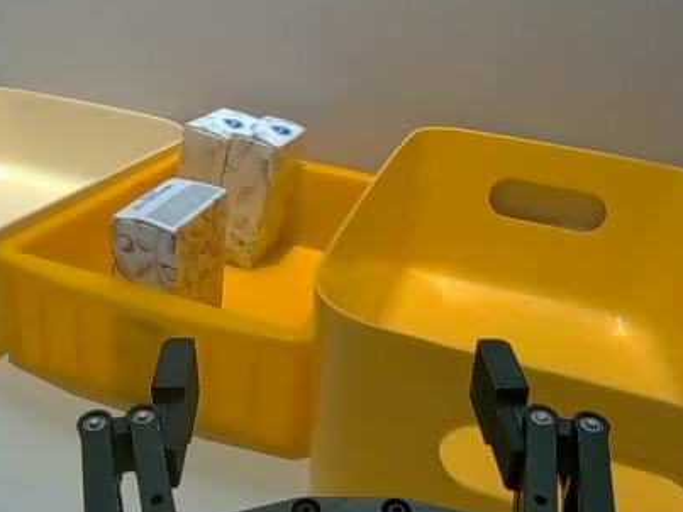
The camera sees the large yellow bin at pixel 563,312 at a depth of four hundred ninety-seven millimetres.
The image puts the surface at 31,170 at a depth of five hundred ninety-nine millimetres.
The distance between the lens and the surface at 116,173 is four hundred twenty-eight millimetres.
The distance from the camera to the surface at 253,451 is three hundred thirty-one millimetres.
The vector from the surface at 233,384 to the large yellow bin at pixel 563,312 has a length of two hundred seventy-eight millimetres.
